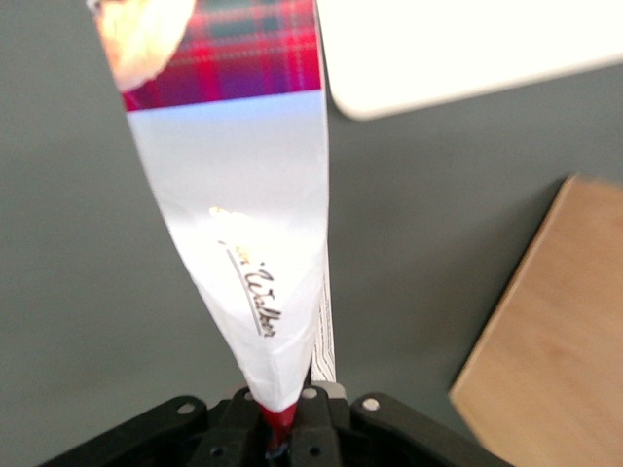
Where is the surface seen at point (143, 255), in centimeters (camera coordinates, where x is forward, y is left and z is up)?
(39.9, 18.1, -1.8)

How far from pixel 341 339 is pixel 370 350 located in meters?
0.050

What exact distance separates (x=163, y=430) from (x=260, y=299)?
0.146 ft

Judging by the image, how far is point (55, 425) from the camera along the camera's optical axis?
18.22 inches

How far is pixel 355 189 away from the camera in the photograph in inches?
16.49

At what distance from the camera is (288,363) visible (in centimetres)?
10.3

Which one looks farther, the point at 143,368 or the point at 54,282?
the point at 143,368

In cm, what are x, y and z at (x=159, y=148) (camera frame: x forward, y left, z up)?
(8.2, 3.4, 2.0)

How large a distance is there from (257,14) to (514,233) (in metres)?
0.494

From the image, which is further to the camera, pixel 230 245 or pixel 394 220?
pixel 394 220

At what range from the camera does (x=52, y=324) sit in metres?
0.408

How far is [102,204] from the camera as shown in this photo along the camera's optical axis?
36.9cm

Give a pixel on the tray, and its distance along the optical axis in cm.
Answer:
[467,49], 38.0 cm

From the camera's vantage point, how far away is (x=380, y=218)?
441 mm

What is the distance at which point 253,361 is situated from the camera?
9.8 cm

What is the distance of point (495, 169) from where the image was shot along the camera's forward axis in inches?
17.57

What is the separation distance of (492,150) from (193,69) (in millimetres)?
427

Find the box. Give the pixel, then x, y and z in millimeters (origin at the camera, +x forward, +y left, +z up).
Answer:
[238, 204], at (89, 18, 8)

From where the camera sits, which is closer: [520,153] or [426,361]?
[520,153]
